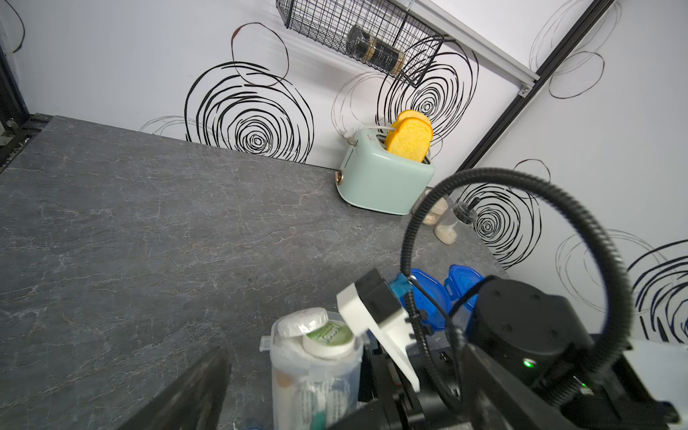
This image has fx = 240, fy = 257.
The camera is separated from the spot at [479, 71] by 705 millimetres.
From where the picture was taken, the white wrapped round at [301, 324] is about 192 millimetres away.
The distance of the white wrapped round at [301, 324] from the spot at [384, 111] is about 652 millimetres.
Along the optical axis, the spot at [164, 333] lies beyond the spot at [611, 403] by 127 millimetres.
